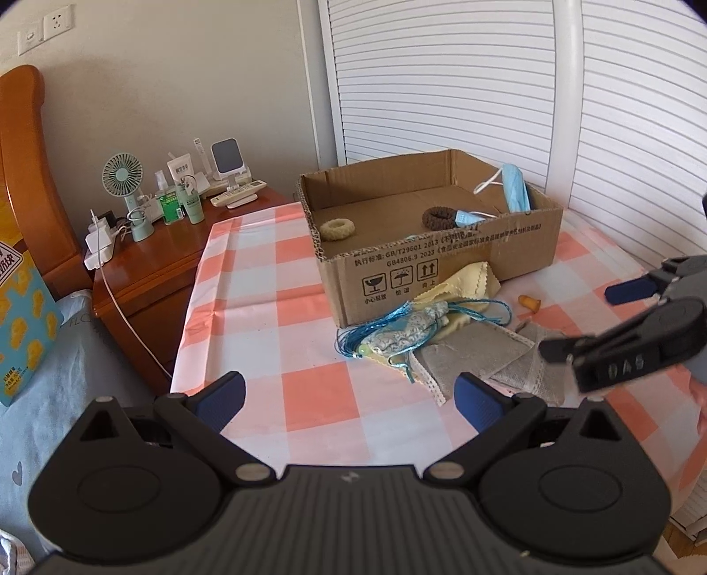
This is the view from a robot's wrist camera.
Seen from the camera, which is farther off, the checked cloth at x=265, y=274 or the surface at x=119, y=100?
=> The surface at x=119, y=100 is more distant.
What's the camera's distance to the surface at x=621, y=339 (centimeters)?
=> Approximately 13.1 centimeters.
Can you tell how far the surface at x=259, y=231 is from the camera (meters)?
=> Its depth is about 0.468 meters.
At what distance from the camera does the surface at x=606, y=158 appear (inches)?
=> I'd estimate 14.7 inches.
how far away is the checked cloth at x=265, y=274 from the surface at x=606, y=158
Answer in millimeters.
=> I get 542 millimeters.
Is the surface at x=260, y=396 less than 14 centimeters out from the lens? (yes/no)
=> no
